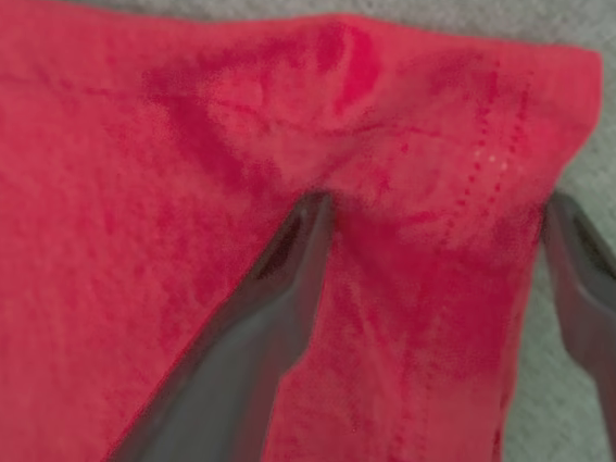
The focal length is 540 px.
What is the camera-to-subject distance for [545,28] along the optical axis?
7.7 cm

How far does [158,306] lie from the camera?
105mm

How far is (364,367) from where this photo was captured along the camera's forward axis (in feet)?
0.346

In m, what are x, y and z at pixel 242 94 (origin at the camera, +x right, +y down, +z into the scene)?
(-0.010, -0.022, 0.087)

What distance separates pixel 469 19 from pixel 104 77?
0.057 m

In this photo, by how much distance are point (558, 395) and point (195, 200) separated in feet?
0.261

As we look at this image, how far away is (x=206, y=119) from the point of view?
0.295 ft

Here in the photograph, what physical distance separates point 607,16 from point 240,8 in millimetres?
59

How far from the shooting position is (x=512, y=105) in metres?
0.080

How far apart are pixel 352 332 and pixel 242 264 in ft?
0.079

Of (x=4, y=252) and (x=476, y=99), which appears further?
(x=4, y=252)

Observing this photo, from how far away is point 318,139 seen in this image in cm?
8.8

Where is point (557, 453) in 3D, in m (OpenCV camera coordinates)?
(0.052, 0.048, 0.108)

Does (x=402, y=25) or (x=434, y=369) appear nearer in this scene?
(x=402, y=25)

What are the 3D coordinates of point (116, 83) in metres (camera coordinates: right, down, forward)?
(-0.029, -0.023, 0.088)

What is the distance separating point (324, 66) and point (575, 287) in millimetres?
51

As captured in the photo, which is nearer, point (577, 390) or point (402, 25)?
point (402, 25)

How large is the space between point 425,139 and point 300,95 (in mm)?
21

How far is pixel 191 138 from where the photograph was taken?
0.302 feet

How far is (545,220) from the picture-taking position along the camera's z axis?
0.087m

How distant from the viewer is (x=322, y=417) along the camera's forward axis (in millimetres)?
111
